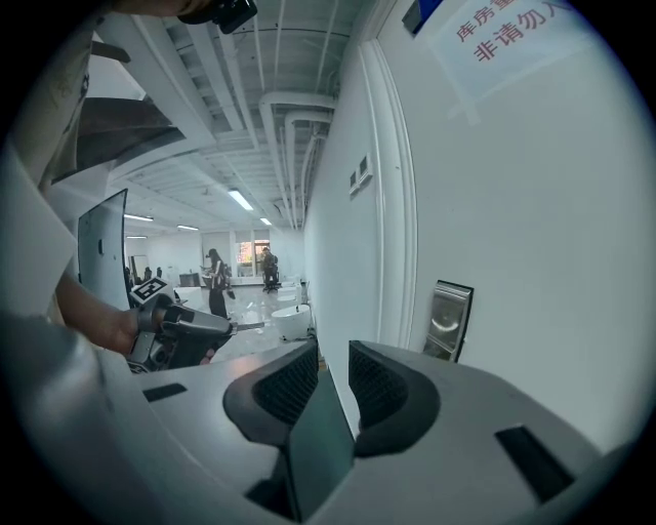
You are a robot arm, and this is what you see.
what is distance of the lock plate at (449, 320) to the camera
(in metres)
0.206 metres.
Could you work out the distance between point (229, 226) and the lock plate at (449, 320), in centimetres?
467.5 centimetres.
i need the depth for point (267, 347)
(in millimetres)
2233 millimetres.
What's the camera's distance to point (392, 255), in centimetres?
35.3 centimetres.
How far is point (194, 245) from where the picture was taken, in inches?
136.6 inches.
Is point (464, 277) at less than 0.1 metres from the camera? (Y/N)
N.
